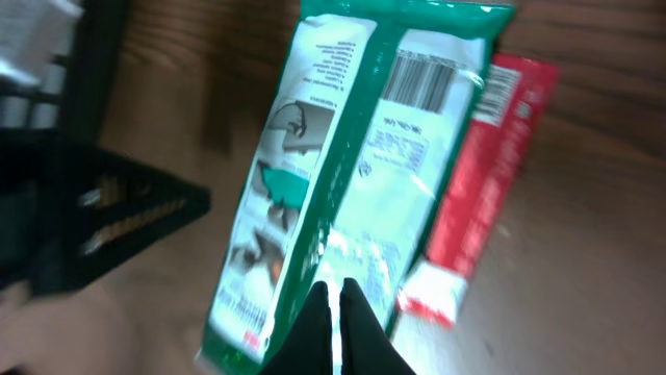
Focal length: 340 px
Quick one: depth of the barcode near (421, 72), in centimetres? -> 19.5 centimetres.
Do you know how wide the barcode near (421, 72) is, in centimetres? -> 3.5 centimetres.
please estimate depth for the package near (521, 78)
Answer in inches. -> 7.2 inches.
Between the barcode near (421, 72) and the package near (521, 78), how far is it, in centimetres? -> 5.3 centimetres.
